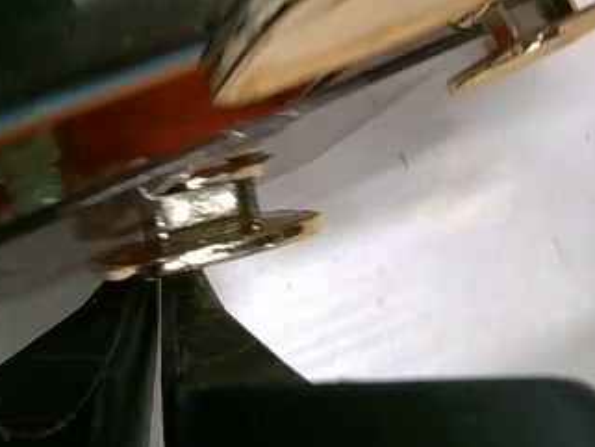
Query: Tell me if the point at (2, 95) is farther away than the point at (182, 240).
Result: No.
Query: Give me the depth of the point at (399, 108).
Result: 189 millimetres.
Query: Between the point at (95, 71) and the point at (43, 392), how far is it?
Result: 35 millimetres.
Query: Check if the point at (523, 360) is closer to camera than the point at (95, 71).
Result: No.
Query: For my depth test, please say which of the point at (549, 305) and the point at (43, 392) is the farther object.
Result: The point at (549, 305).
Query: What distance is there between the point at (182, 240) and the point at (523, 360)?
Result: 99 millimetres.
